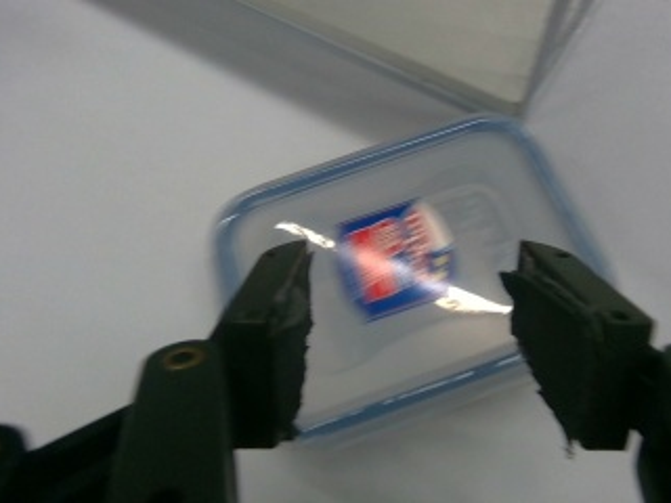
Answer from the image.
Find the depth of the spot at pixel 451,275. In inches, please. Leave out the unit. 5.9
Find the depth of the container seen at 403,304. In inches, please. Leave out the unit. 5.9
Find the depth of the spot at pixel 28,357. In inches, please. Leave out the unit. 8.8
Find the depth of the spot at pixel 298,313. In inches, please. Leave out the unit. 3.4
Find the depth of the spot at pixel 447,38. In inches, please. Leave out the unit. 9.1
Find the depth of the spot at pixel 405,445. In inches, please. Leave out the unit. 7.2
